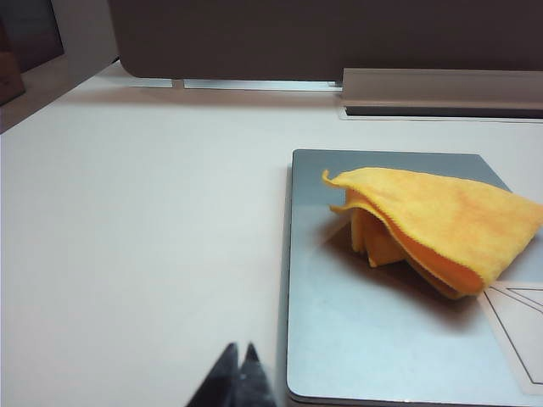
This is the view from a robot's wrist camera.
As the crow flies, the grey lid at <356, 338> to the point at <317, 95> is 621 millimeters.
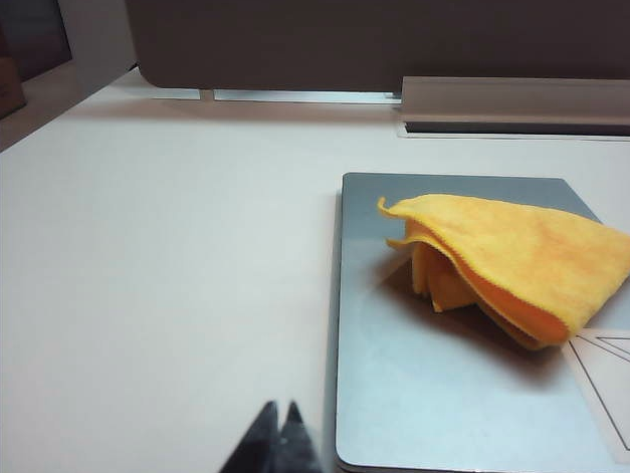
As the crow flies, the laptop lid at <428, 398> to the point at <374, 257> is 133 millimeters.
